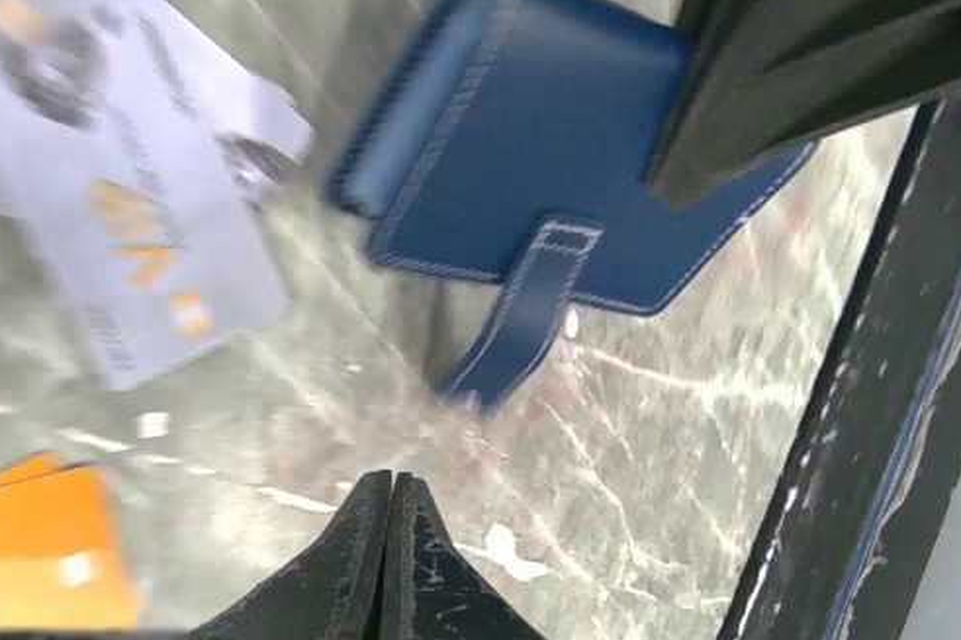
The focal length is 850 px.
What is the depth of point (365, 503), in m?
0.124
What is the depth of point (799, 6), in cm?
17.7
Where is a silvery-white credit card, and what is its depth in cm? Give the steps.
Location: (91, 136)
Opposite edges: (37, 29), (206, 351)
Size in pixels = √((206 − 37)² + (351 − 29)²) = 364 px
Real size ≈ 8.8 cm
Distance from the camera = focal length × real size ÷ size in pixels = 850 × 8.8 ÷ 364 = 20.5 cm
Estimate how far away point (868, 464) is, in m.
0.389
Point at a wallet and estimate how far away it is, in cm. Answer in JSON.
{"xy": [494, 159], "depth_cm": 19.6}
